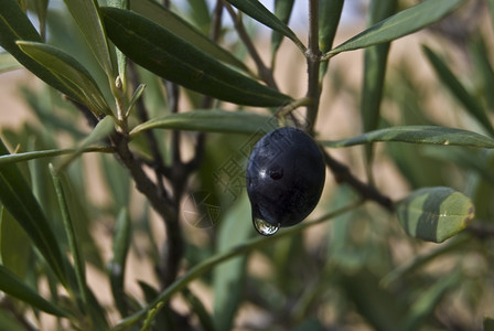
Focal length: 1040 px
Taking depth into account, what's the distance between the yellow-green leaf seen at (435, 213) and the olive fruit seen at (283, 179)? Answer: 41 millimetres
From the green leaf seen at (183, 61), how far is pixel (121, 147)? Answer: 21 millimetres
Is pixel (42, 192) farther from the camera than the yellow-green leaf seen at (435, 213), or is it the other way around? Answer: pixel (42, 192)
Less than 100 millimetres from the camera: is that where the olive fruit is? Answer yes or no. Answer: no
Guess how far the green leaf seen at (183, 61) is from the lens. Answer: 206 millimetres
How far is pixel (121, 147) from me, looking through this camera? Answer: 205 millimetres
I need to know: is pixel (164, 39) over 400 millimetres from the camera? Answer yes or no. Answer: no
